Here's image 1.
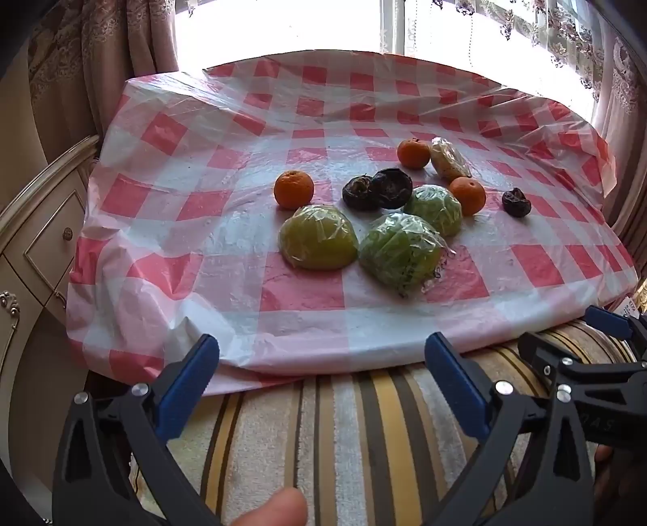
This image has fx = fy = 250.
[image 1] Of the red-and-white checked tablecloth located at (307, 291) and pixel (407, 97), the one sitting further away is pixel (407, 97).
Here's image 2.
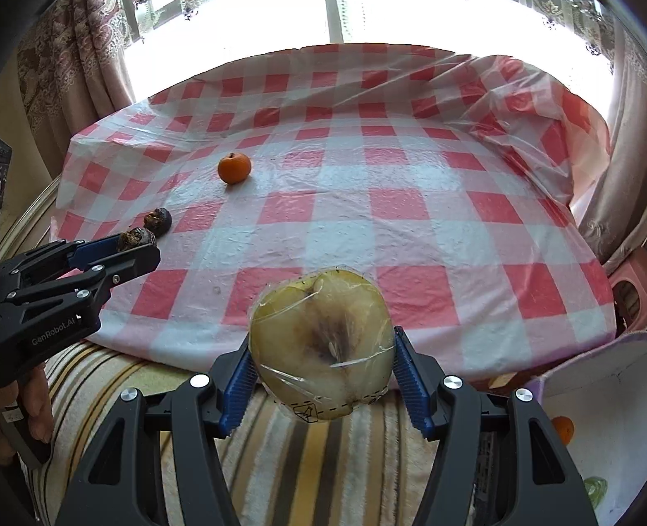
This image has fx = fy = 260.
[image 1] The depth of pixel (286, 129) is 42 centimeters.
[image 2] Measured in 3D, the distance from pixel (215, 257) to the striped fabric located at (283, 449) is 18 centimeters.
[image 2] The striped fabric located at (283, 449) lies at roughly 11 centimeters from the camera.
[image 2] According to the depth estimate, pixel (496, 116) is 30 centimeters from the camera.
